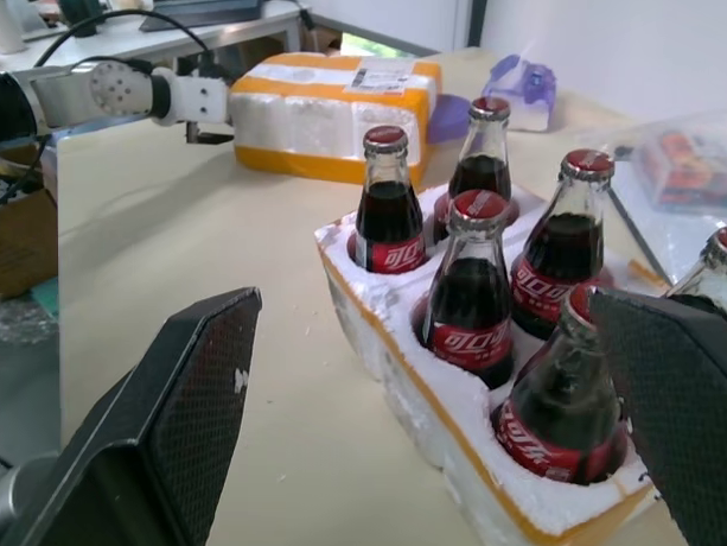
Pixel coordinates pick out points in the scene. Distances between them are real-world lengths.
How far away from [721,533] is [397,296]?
0.215 m

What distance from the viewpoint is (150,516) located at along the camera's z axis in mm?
61

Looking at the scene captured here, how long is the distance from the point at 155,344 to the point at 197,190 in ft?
1.828

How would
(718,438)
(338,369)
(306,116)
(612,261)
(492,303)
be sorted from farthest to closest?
(306,116), (338,369), (612,261), (492,303), (718,438)

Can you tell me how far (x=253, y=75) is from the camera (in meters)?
0.599

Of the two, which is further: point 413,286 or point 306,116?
point 306,116

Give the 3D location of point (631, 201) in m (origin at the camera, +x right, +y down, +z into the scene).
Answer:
(0.291, -0.078, 0.507)

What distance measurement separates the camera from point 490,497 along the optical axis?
21.5 cm

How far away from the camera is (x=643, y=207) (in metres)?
0.499

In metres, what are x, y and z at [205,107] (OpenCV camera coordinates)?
(-0.187, -0.197, 0.549)

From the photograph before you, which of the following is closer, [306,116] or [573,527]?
[573,527]

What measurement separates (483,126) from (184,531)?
0.305 m

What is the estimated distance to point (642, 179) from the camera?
52.1cm

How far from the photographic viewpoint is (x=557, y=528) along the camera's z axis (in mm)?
181

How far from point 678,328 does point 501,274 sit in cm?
15.7

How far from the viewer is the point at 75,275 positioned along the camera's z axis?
0.479 meters

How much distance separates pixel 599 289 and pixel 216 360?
79mm

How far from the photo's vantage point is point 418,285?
0.923ft

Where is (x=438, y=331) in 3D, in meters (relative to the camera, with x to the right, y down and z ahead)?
(0.038, 0.030, 0.241)

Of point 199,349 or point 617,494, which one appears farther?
point 617,494

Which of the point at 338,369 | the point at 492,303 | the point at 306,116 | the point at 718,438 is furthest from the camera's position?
the point at 306,116

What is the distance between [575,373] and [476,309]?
60 millimetres

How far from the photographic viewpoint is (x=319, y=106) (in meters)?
0.527
